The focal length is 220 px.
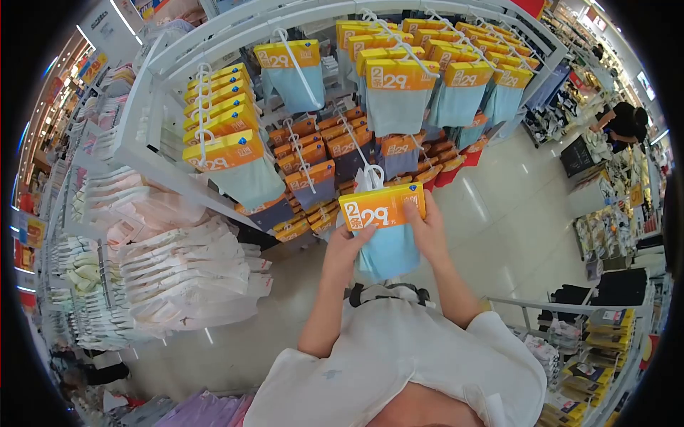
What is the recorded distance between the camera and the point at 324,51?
0.472 m

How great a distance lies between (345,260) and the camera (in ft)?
1.225

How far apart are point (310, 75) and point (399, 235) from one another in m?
0.397

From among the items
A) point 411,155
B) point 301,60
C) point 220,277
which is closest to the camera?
point 301,60

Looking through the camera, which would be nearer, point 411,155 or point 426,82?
point 426,82

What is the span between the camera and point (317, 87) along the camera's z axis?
439 millimetres

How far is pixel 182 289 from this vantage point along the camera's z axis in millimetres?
461

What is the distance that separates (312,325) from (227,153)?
0.345 meters

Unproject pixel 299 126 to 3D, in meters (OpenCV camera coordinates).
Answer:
(-0.142, -0.284, 0.603)

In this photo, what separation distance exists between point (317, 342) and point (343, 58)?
61.8cm

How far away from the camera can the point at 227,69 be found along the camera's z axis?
0.320 metres

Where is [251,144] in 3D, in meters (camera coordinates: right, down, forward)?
(-0.149, -0.119, 0.302)

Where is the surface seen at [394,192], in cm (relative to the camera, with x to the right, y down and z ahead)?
(7.4, -4.4, 33.3)

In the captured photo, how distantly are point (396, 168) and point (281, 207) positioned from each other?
38.7 centimetres

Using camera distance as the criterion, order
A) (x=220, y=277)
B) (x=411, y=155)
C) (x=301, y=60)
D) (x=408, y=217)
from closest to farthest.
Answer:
1. (x=408, y=217)
2. (x=301, y=60)
3. (x=220, y=277)
4. (x=411, y=155)

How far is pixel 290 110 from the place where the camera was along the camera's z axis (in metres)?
0.519

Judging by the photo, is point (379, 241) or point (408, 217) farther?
point (379, 241)

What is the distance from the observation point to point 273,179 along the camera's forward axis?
0.409m

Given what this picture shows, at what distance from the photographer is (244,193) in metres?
0.420

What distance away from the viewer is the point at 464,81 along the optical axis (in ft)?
1.173

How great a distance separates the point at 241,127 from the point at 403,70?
30.2cm

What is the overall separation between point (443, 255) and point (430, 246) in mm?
31

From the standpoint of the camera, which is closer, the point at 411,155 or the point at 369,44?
the point at 369,44
